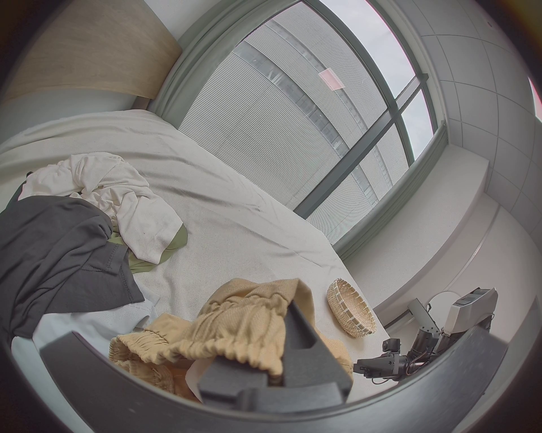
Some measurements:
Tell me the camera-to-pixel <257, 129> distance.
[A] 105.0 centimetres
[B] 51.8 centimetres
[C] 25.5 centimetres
[A] 105.0 centimetres
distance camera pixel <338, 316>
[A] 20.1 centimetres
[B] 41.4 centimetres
[B] 41.4 centimetres
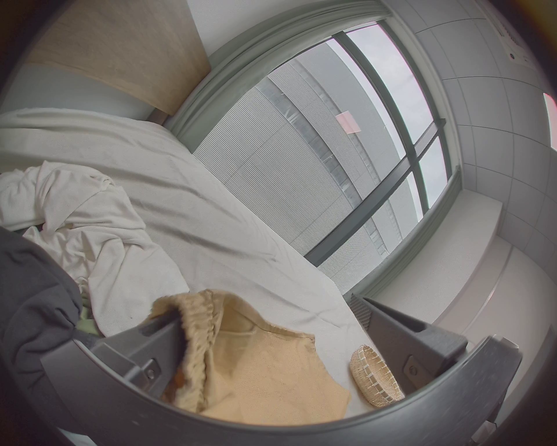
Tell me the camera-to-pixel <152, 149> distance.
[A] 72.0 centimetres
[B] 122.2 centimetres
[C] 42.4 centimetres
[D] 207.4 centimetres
[C] 42.4 centimetres
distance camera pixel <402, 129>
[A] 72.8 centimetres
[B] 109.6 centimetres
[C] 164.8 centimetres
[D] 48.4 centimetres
[B] 109.6 centimetres
